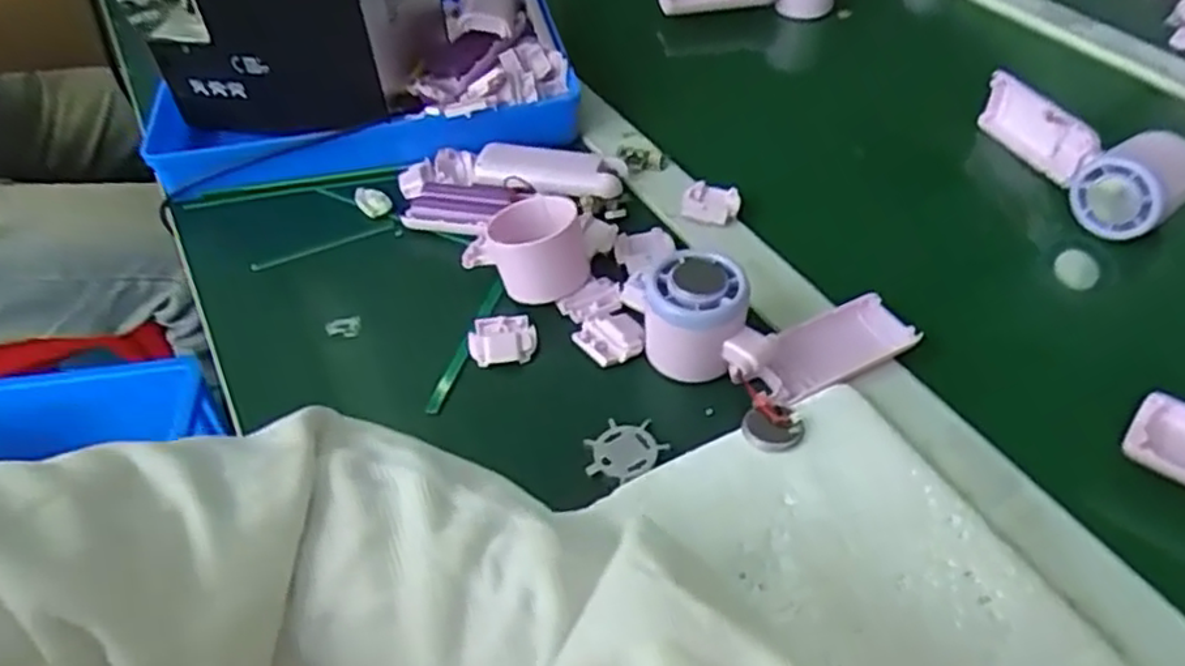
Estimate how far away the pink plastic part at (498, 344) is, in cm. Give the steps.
Opposite edges: (467, 341), (538, 341)
Real size ≈ 4.2 cm
Size in pixels = 538 - 467 = 71 px
Focal length ≈ 830 px
Depth = focal length × real size / size in pixels = 830 × 4.2 / 71 = 49.1 cm
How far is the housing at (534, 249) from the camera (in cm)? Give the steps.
Opposite edges: (461, 257), (590, 257)
Real size ≈ 8.0 cm
Size in pixels = 590 - 461 = 129 px
Depth = focal length × real size / size in pixels = 830 × 8.0 / 129 = 51.5 cm
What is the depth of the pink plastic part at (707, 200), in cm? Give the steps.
Opposite edges: (681, 197), (740, 208)
Real size ≈ 4.1 cm
Size in pixels = √((740 - 681)² + (208 - 197)²) = 60 px
Depth = focal length × real size / size in pixels = 830 × 4.1 / 60 = 56.7 cm
